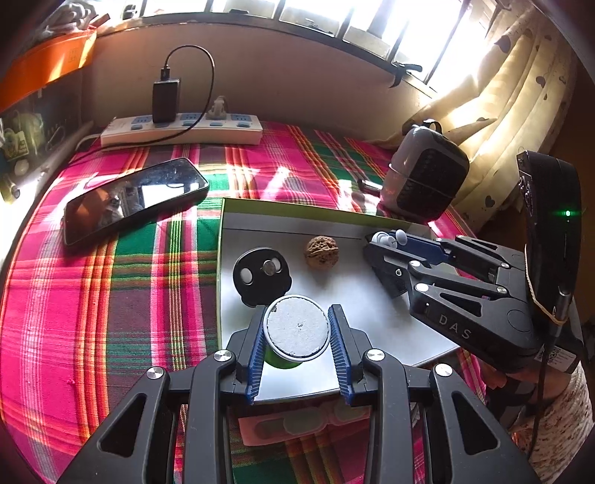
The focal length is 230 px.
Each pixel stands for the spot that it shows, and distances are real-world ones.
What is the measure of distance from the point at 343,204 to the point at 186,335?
0.746 ft

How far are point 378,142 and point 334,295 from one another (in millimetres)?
479

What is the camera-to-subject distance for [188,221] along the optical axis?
192 mm

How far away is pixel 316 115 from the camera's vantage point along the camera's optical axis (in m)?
0.448

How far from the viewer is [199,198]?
0.696 feet

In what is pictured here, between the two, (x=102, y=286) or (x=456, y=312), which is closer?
(x=456, y=312)

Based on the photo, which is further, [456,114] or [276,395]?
[456,114]

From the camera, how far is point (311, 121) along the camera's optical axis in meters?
0.455

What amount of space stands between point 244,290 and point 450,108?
0.615 meters

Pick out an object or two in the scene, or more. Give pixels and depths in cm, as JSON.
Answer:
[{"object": "phone", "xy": [134, 197], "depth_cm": 17.5}]

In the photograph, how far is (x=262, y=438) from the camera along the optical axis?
0.304 feet

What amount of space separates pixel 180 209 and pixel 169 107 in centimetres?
18.7

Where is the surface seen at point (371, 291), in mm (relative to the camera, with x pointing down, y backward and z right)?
(35, -203, 68)

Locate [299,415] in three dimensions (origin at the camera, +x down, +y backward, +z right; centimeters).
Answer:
(9.0, -10.5, 0.1)

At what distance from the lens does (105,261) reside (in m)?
0.139

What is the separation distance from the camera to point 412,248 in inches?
6.74

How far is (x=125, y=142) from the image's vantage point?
230 millimetres

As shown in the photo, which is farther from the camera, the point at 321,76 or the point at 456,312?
the point at 321,76
